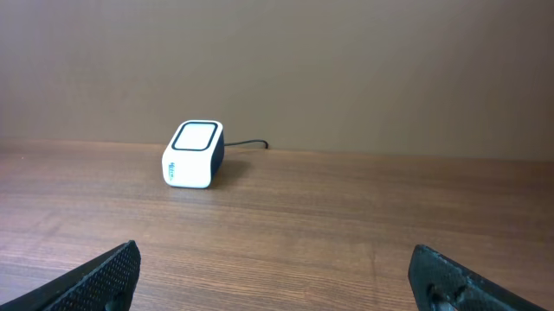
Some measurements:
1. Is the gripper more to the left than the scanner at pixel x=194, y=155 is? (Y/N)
N.
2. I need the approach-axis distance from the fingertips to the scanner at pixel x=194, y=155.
36.3 centimetres.
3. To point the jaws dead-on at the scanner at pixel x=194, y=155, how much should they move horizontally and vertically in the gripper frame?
13.9 centimetres to the left; 12.9 centimetres down.
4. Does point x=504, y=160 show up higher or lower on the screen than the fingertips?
Higher.
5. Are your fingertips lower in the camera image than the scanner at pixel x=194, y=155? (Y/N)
Y.
